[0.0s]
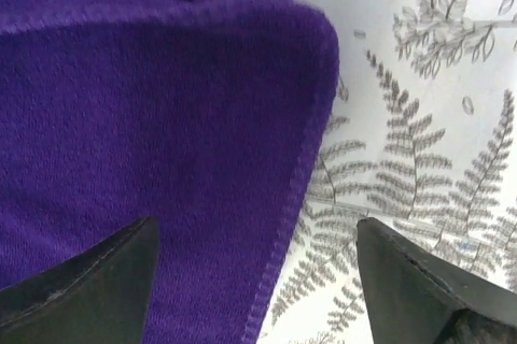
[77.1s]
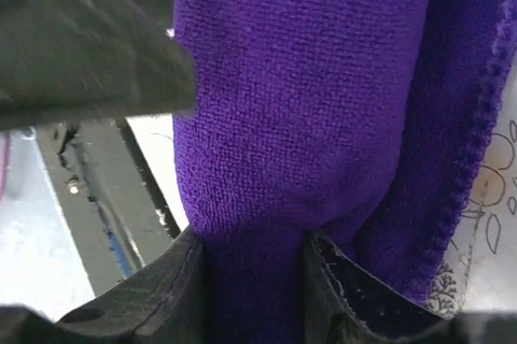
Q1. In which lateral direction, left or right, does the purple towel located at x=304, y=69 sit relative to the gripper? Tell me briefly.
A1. Easy: right.

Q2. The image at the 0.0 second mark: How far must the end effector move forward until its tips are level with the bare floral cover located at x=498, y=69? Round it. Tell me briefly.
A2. Around 1 inch to go.

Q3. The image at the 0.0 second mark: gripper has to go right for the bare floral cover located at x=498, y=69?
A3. yes

